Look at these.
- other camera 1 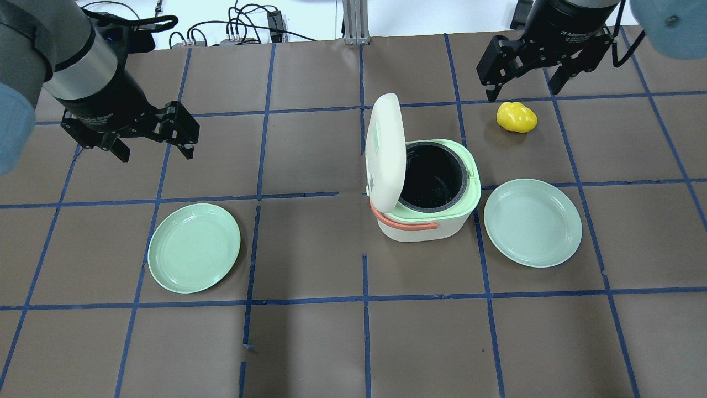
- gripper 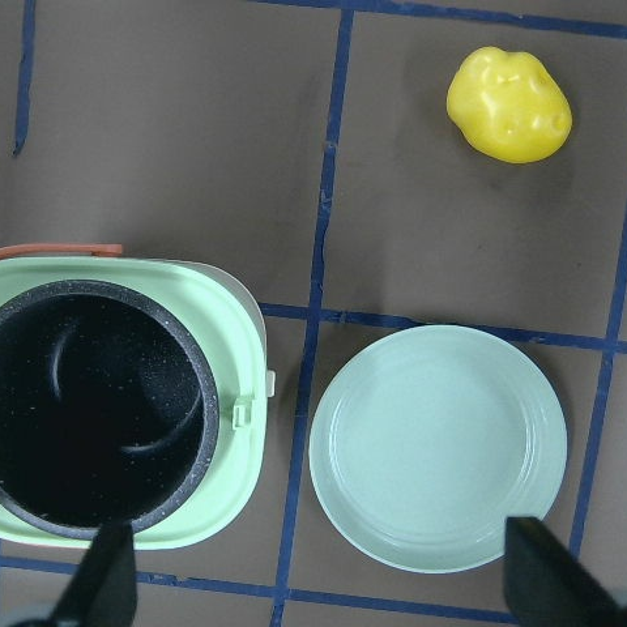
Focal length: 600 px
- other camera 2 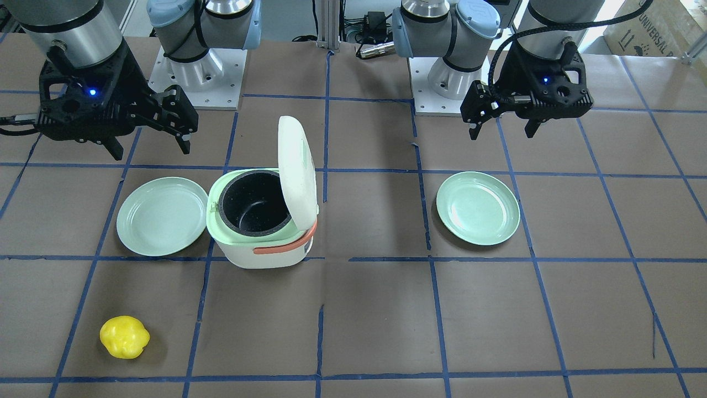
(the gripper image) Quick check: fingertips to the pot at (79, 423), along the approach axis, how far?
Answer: approximately 257 millimeters
